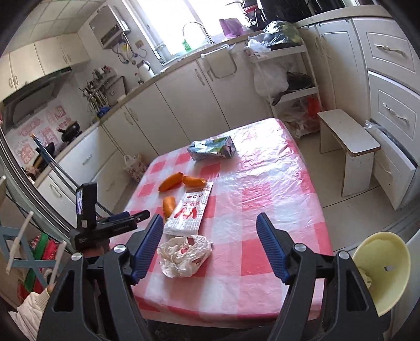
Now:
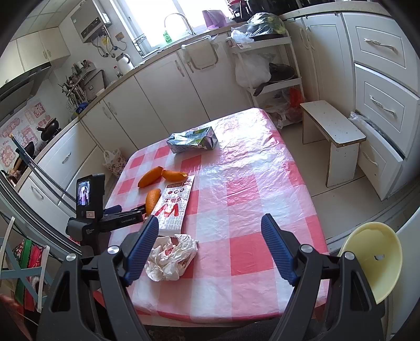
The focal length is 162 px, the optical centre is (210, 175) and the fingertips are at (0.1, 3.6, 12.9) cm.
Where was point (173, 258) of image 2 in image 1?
[188, 256]
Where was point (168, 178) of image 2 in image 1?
[188, 183]
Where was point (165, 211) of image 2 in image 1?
[184, 213]
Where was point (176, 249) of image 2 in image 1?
[191, 249]
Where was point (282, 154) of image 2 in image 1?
[296, 163]
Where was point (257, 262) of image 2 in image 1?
[266, 264]
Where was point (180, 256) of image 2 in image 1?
[195, 255]
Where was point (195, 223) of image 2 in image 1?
[211, 226]
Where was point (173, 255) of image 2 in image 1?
[188, 254]
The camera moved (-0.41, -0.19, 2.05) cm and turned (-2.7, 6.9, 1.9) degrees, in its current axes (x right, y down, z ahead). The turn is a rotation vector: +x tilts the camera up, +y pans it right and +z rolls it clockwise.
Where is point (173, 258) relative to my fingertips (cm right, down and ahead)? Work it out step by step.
In image 1: (188, 256)
Lens distortion: too large to triangulate
Depth ~ 18.7 cm
Right of the camera ~ -4.7 cm
Down from the camera ~ 10.7 cm
Offset = (right, down, depth) - fingertips = (-4.7, 10.7, 18.7) - (0.1, 3.6, 12.9) = (-4.8, 7.1, 5.8) cm
Would closing now pinch that exact spot? no
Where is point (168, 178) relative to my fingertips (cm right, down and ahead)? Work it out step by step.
In image 1: (188, 183)
Lens distortion: small
Corrected for the turn = (188, 183) rotated by (2.7, -6.9, -1.9) degrees = (168, 177)
Disparity in y = 177 - 178 = -1 px, too small to triangulate
Depth ~ 36.4 cm
Right of the camera = (x - centre x) * depth / focal length = (168 - 210) * 36.4 / 162 = -9.4 cm
Down from the camera = (y - centre y) * depth / focal length = (178 - 175) * 36.4 / 162 = 0.7 cm
Offset = (right, down, depth) - fingertips = (-9.4, 0.7, 36.4) - (0.1, 3.6, 12.9) = (-9.5, -2.9, 23.5) cm
Would closing now pinch that exact spot? no
